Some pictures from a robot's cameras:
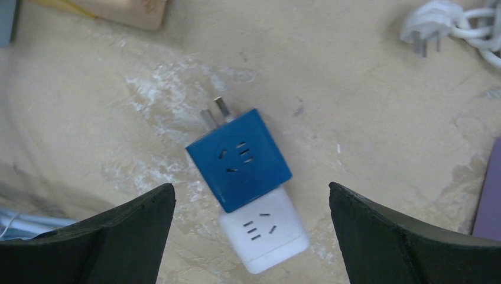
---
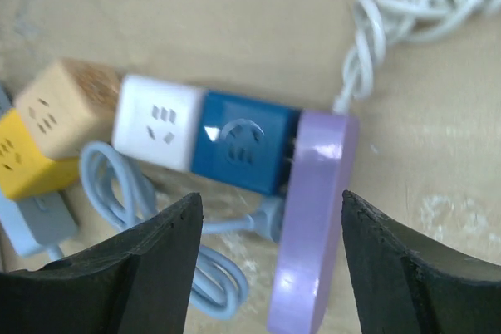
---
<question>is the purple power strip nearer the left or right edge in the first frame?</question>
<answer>right</answer>
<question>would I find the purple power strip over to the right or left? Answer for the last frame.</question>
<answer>right</answer>
